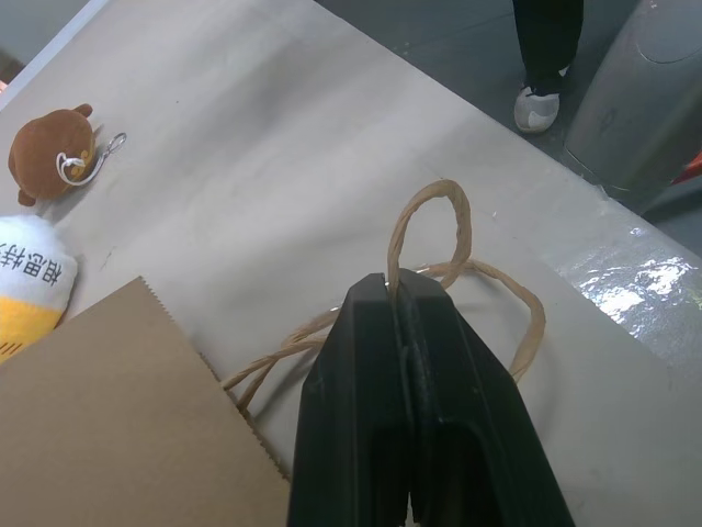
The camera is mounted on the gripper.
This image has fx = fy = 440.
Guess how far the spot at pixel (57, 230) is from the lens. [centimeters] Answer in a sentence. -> It's about 32.3 cm away.
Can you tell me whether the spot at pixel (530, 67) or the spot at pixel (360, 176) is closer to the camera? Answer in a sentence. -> The spot at pixel (360, 176) is closer to the camera.
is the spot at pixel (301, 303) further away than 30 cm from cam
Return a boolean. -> false
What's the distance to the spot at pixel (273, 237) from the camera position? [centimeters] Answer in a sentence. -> It's 19.8 cm away.
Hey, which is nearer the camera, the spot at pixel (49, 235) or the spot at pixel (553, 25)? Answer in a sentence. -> The spot at pixel (49, 235) is closer.
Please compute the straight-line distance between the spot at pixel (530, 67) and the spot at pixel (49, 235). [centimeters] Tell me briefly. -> Straight line: 96.3 cm.
